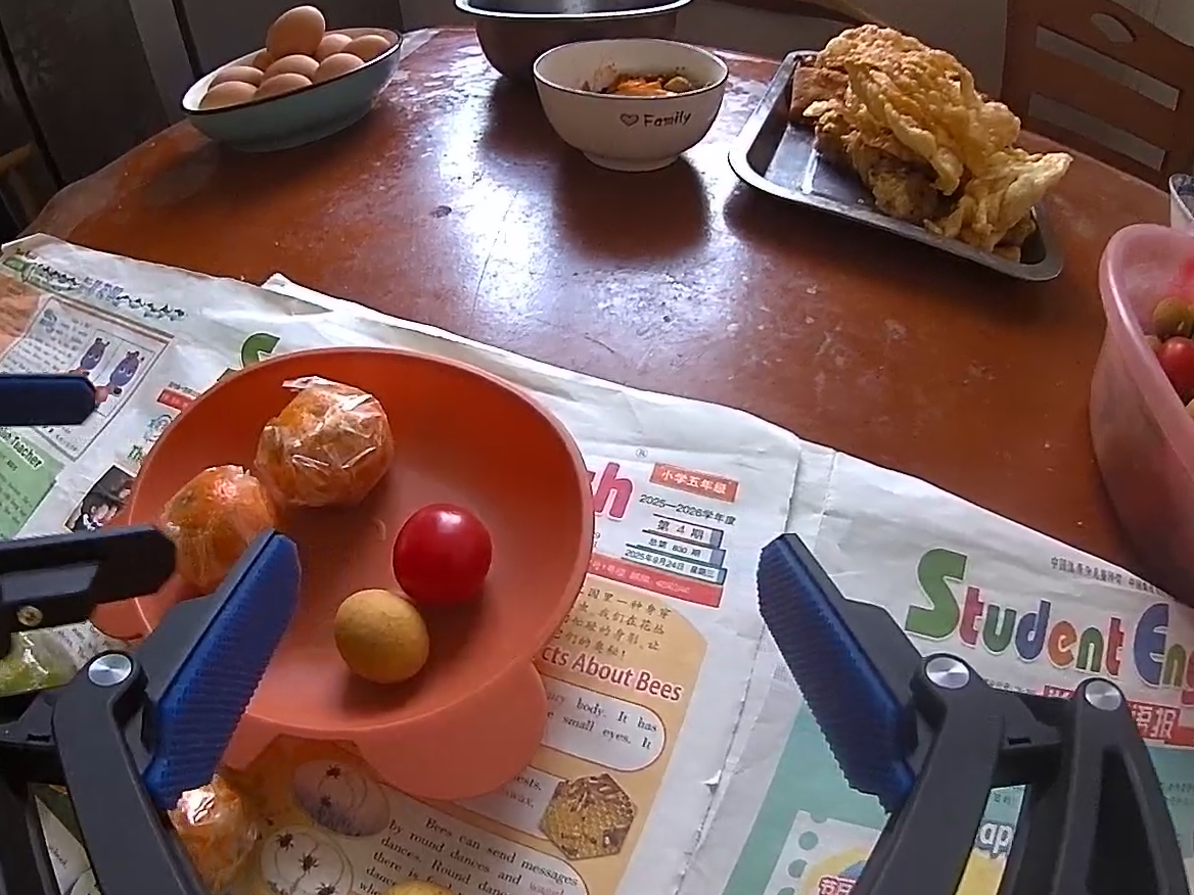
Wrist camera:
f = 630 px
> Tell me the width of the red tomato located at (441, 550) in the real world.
I'd estimate 0.028 m.
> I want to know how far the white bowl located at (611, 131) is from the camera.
About 0.317 m.
